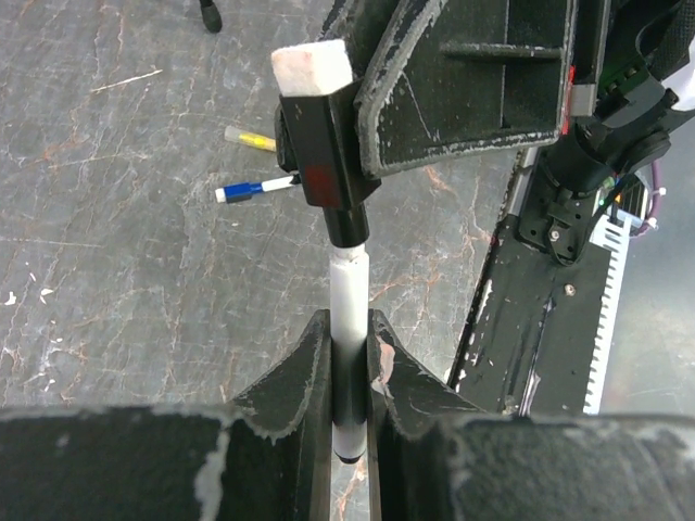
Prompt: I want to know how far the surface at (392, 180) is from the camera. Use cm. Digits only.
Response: 46.2

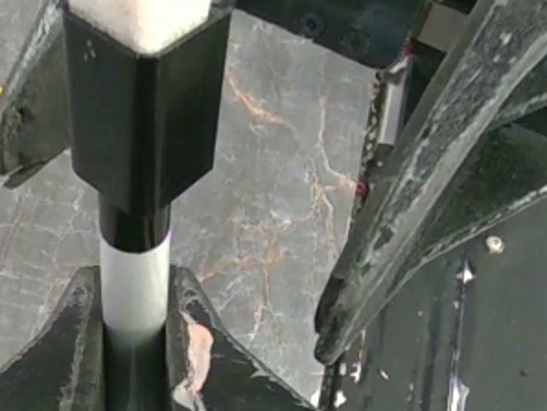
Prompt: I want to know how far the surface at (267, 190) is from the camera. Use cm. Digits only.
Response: 49.5

